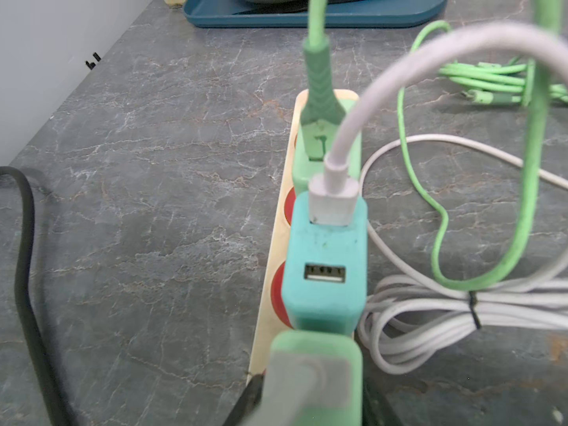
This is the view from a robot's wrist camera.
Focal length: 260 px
Prompt: vertical distance from gripper axis to the teal charger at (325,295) (tool frame)? I need it in centimeters. Roughly is fine.
Response: Up: 4 centimeters.

Prompt: The teal charger — depth? I need it in centimeters. Roughly is fine.
Response: Around 7 centimeters.

